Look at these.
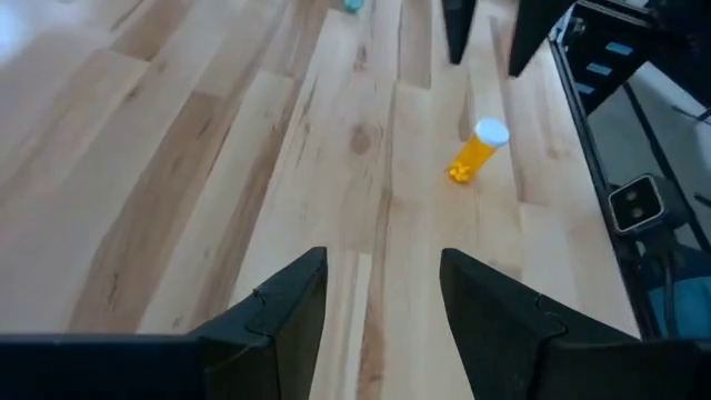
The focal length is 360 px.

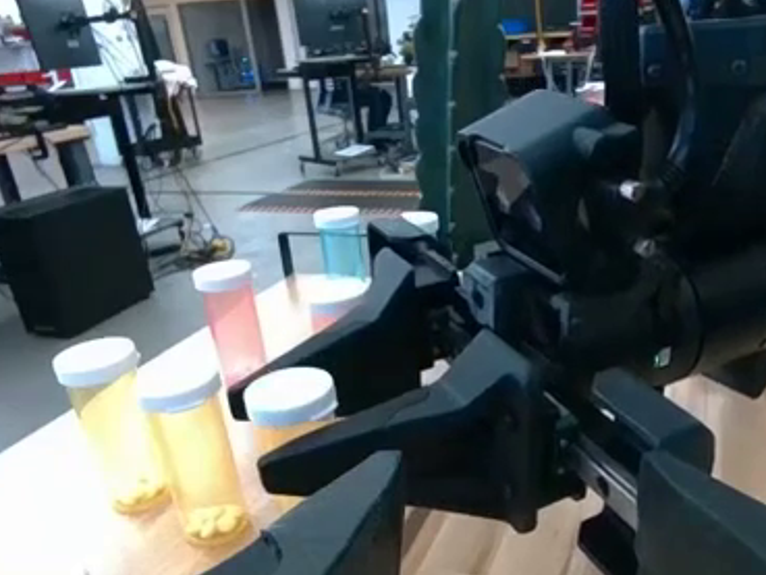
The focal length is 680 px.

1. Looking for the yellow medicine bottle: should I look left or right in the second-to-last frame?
Right.
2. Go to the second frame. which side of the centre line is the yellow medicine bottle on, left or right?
Left.
